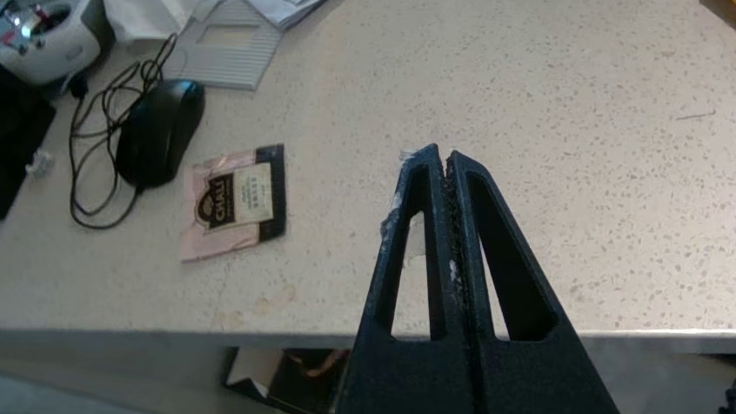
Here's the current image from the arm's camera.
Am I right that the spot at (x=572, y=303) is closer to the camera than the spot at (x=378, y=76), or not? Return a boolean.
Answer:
True
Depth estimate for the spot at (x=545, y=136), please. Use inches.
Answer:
16.0 in
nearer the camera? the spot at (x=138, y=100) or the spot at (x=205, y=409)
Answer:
The spot at (x=138, y=100)
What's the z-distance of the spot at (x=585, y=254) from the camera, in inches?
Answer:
14.1 in
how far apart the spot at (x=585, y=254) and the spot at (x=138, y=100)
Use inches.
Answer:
16.2 in
